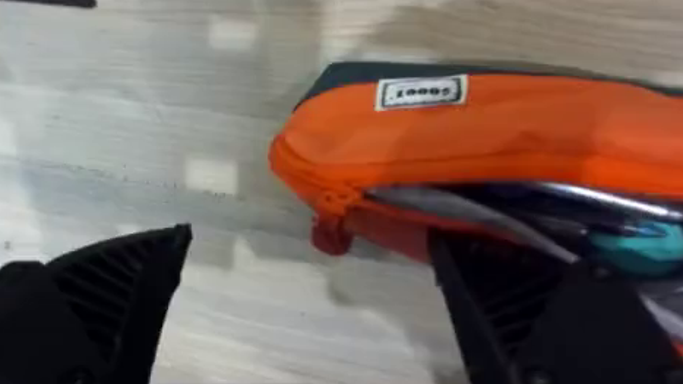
Of the orange bag at x=517, y=133 and the wooden table at x=48, y=110, the more distant from the viewpoint is the wooden table.
The spot at x=149, y=154 has a depth from the camera of 31 cm.
The distance from the camera to the spot at x=445, y=311 comes out to 29 cm.
The range from the camera to the spot at x=168, y=66 is 29 cm.
